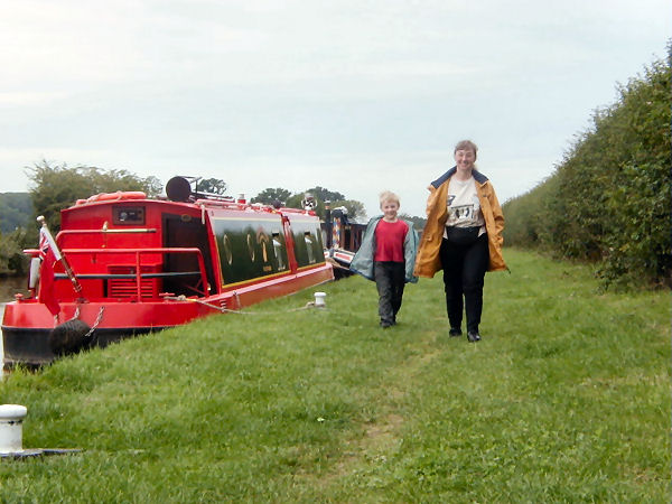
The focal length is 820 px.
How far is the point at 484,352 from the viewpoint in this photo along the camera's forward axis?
701cm

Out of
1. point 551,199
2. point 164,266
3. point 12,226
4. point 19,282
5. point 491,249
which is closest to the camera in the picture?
point 491,249

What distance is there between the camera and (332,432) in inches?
187

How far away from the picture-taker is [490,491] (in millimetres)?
3508

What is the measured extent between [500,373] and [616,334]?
151 cm

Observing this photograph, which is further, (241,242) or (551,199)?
(551,199)

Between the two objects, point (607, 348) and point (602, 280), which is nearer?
point (607, 348)

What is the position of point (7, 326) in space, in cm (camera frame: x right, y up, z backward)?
(-397, -90, -992)

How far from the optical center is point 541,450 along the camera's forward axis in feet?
13.1

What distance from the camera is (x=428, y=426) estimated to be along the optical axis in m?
4.66

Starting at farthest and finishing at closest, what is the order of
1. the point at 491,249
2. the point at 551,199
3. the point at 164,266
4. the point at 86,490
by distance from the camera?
the point at 551,199, the point at 164,266, the point at 491,249, the point at 86,490

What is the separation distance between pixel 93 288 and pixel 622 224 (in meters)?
7.47

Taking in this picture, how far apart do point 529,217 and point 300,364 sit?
30.4 meters

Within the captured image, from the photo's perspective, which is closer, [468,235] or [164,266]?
[468,235]

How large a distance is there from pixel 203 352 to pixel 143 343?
3.60 ft

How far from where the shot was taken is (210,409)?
509 centimetres

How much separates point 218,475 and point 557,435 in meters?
1.72

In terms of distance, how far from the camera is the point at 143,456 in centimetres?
424

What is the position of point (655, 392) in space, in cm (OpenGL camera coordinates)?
(190, -83, -487)

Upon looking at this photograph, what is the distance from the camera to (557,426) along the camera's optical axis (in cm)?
438

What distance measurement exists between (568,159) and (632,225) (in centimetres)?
992

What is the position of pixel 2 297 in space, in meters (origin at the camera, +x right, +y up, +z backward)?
(-10.31, -1.40, -25.41)

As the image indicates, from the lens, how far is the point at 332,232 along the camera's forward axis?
2362 centimetres
